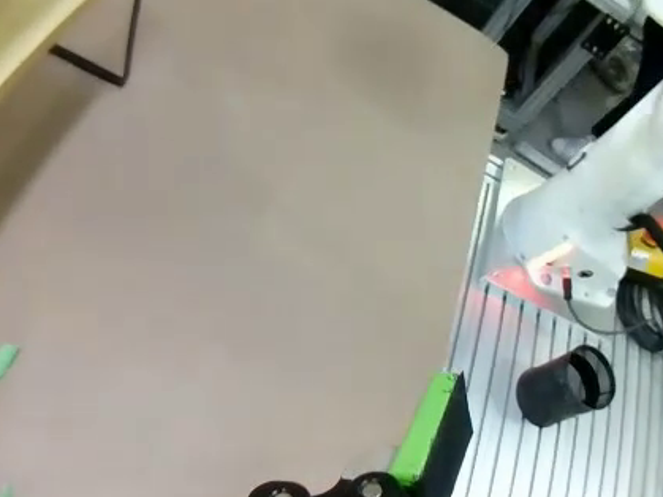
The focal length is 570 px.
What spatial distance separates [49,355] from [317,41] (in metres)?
0.410

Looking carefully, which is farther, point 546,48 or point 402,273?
point 546,48

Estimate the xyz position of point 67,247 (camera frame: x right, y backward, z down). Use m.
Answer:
(-0.209, -0.419, 0.000)

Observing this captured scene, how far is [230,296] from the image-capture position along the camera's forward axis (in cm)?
45.9

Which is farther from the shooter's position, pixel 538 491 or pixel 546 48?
pixel 546 48

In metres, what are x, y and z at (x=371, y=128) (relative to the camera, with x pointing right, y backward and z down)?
(0.039, -0.574, -0.122)

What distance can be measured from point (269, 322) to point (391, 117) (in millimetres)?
259

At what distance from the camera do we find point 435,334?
518 millimetres

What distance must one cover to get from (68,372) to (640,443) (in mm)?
749

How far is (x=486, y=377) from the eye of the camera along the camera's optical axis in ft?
2.157

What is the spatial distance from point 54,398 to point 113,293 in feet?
0.305

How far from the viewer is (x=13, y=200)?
0.413m

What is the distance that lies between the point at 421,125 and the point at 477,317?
254 millimetres

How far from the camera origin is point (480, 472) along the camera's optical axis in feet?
1.968

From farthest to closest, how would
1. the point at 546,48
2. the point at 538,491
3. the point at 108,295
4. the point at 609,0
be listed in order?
the point at 546,48 > the point at 609,0 > the point at 538,491 > the point at 108,295

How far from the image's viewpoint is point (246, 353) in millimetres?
446

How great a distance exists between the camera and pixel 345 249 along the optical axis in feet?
1.694

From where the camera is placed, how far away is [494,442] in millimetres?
625

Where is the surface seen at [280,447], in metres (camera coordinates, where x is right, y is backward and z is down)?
(-0.041, -0.424, 0.153)

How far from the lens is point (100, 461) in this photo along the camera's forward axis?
1.218ft

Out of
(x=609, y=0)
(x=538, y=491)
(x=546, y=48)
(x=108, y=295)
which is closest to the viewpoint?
(x=108, y=295)

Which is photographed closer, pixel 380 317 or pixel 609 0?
pixel 380 317

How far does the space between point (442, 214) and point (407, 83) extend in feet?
0.524
